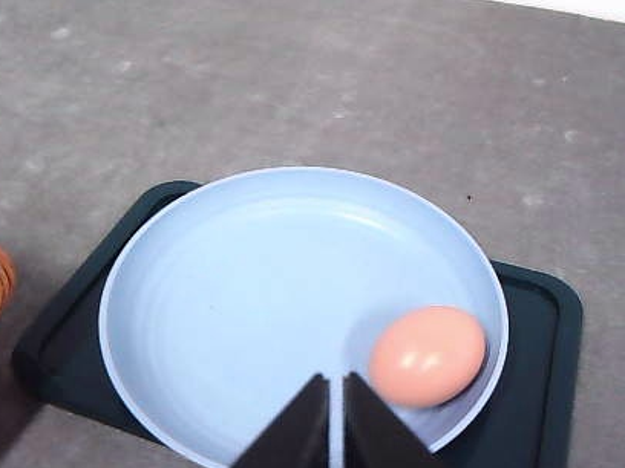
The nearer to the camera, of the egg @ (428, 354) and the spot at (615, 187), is the egg @ (428, 354).
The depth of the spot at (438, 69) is fifty-six centimetres.
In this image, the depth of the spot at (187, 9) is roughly sixty-three centimetres.
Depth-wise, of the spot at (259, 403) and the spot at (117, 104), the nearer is the spot at (259, 403).
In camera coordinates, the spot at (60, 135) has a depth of forty-nine centimetres.
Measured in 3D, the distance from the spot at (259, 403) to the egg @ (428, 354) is eight centimetres.
